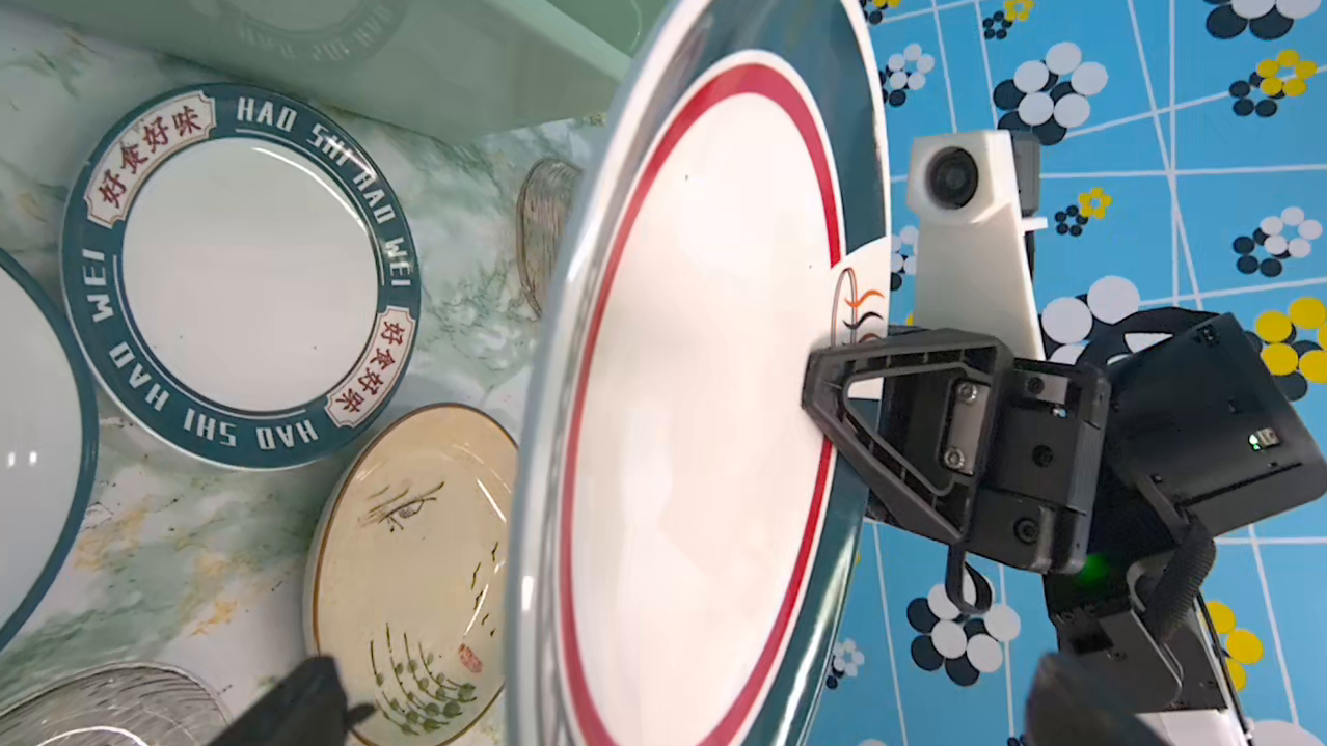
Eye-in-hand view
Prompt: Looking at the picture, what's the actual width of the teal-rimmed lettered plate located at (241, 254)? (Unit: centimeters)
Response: 17.6 centimetres.

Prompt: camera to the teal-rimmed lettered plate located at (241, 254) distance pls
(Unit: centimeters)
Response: 34.9 centimetres.

